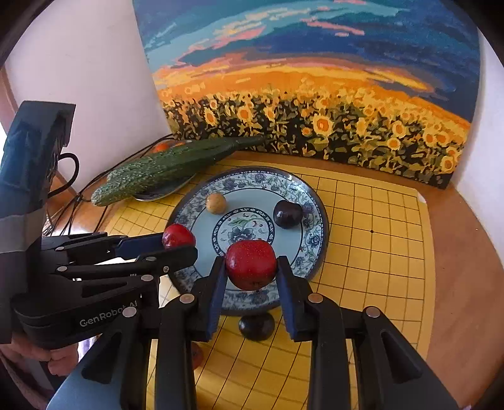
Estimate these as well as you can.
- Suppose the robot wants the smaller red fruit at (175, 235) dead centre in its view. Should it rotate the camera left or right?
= left
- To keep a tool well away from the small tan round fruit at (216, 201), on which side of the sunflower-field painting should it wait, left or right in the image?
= right
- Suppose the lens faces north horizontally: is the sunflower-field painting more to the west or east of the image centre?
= east
